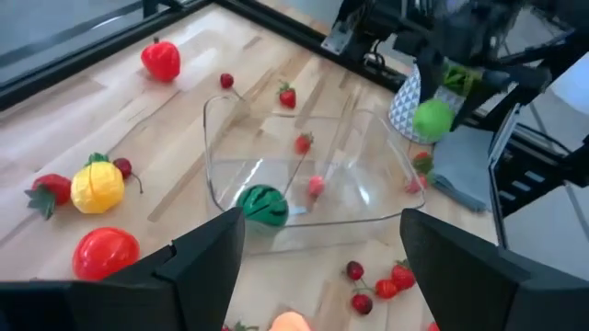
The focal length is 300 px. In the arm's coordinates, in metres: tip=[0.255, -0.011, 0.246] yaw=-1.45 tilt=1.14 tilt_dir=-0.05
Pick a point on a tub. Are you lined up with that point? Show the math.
Tub: pixel (304, 175)
Where the gripper would land if lowered straight down: below the image
Gap right in the image ≈ 0.087 m
Gap up in the image ≈ 0.248 m
Image right, in the arm's axes = (cos(yaw), sin(yaw)) = (cos(-1.45), sin(-1.45)) = (0.121, -0.993)
Image up, in the arm's axes = (-sin(yaw), cos(yaw)) = (0.993, 0.121)
Move = gap right × image right + gap up × image up = 0.087 × (0.121, -0.993) + 0.248 × (0.993, 0.121) = (0.257, -0.056) m
Target = tip + move = (0.255, -0.011) + (0.257, -0.056) = (0.512, -0.067) m
Length of the move = √(0.257² + (-0.056)²) = 0.263 m
Lined up (within 0.02 m)? 0.263 ≥ 0.02, so no
